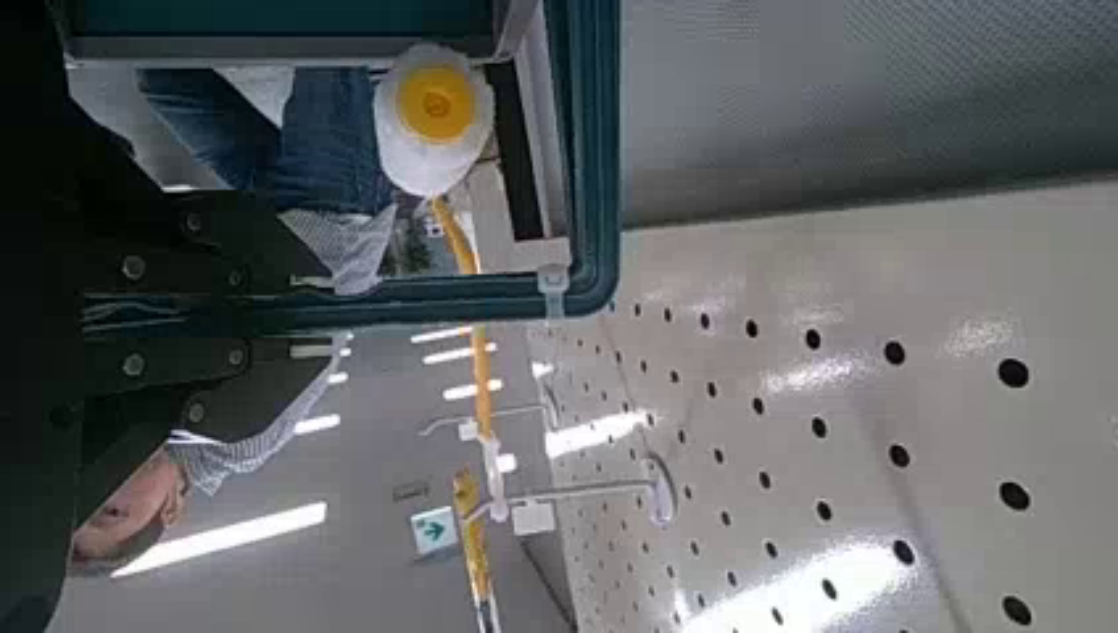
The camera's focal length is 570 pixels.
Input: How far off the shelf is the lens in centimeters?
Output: The camera is at 16 cm.
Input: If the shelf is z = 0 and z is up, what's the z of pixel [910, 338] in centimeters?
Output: It's 3 cm up.
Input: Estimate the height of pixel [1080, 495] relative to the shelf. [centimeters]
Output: It's 3 cm up.
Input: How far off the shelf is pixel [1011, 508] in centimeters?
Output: It's 3 cm up.
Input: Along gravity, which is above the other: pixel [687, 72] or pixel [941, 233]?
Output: It's pixel [941, 233].
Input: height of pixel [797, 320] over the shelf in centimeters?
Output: Its height is 3 cm.
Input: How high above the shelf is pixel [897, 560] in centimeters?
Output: Its height is 3 cm.
